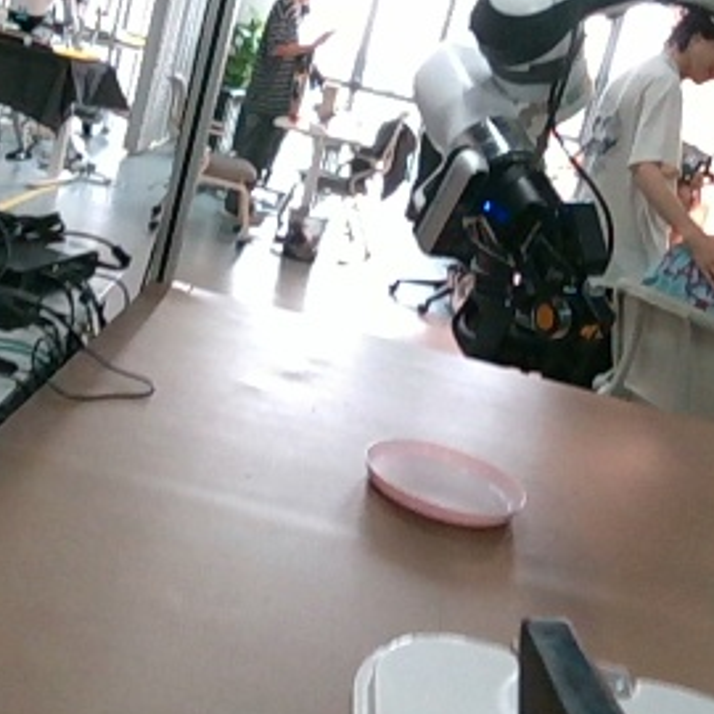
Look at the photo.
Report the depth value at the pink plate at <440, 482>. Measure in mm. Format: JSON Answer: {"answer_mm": 1139}
